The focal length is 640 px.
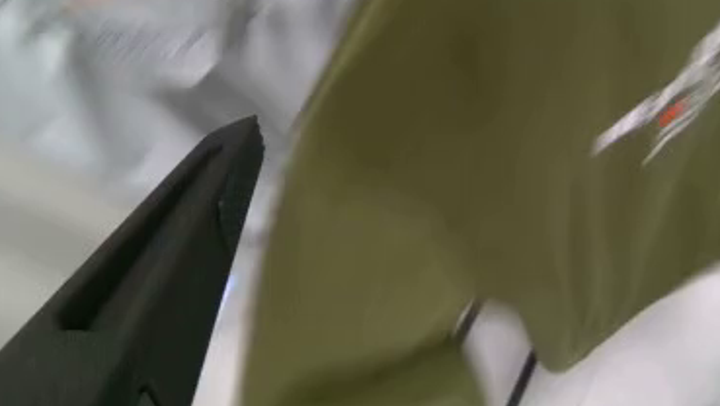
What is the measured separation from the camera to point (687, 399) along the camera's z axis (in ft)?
3.17

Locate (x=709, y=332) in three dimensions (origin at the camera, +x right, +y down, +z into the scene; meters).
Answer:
(0.577, 0.218, 0.988)

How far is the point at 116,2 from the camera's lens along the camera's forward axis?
0.47 metres

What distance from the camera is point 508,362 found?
1129 millimetres

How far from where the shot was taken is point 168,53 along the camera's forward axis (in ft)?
1.57

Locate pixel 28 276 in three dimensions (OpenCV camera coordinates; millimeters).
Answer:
(-561, 123, 1187)

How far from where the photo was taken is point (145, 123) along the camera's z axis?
1.839ft

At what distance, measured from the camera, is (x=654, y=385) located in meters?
1.00

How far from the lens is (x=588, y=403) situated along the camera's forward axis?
104.0 centimetres

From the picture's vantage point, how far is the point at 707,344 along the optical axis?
983mm

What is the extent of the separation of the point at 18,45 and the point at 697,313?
1.01 metres

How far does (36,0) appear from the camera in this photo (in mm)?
464

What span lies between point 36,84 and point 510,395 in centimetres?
89.2

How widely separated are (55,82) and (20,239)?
729 millimetres

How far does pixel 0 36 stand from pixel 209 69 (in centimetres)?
15.1

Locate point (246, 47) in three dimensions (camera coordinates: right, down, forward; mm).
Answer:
(-84, -118, 489)
